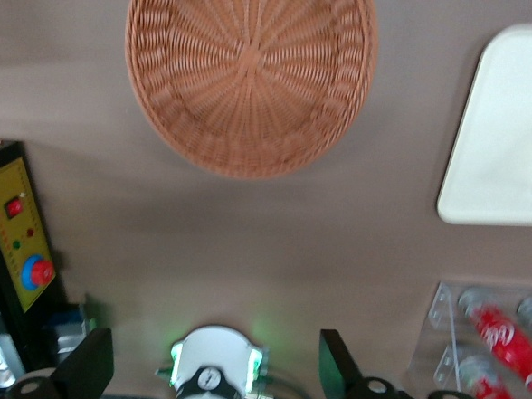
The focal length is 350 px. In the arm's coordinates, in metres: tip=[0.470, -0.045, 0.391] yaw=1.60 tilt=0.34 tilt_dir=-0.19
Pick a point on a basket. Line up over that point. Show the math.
Basket: pixel (251, 86)
Spot straight below the gripper: (254, 131)
Offset right in the picture: about -0.003 m
Offset up in the picture: about 0.060 m
Picture right, in the arm's axes = (cos(yaw), sin(yaw)) = (cos(1.60), sin(1.60)) = (-0.029, 1.000)
Picture up, in the arm's axes = (-sin(yaw), cos(yaw)) = (-1.000, -0.029)
Move = offset right * picture right + offset up * picture up = -0.003 * (-0.029, 1.000) + 0.060 * (-1.000, -0.029) = (-0.060, -0.005) m
Target = tip + move = (0.470, -0.045) + (-0.060, -0.005) = (0.410, -0.050) m
Length of the move = sqrt((-0.060)^2 + (-0.005)^2) = 0.060 m
Lined up already (within 0.02 m)? 0.060 >= 0.02, so no
